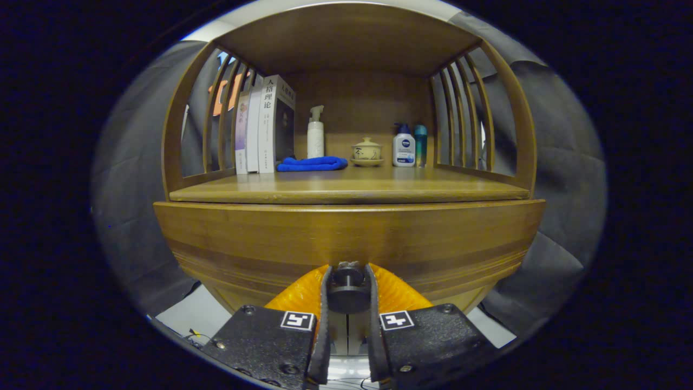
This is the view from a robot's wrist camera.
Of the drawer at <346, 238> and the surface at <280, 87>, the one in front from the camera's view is the drawer at <346, 238>.
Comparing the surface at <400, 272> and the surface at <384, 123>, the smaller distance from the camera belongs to the surface at <400, 272>.
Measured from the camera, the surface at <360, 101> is 43.6 cm away.
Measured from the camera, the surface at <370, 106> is 44.1 cm away.
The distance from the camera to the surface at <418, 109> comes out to 43.6 cm.
